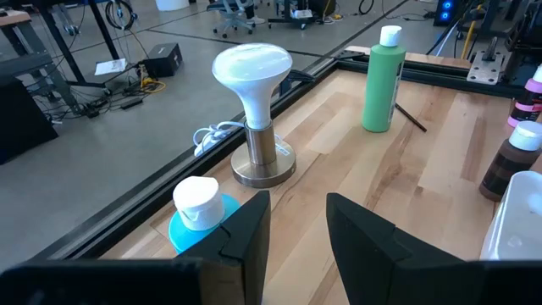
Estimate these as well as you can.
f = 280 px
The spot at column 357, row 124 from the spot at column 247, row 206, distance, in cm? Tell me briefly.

Straight line: 43.9 cm.

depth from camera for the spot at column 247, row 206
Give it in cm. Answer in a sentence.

That's 9.0 cm.

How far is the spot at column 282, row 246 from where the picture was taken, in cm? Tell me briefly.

31.2 cm, roughly.

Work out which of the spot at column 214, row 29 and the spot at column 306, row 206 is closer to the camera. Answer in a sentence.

The spot at column 306, row 206 is closer.

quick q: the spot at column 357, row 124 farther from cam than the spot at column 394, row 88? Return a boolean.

True

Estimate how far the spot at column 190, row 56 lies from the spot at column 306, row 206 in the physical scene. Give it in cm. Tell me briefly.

About 340.4 cm apart.

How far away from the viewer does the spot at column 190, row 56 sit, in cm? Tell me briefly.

333.3 cm, roughly.

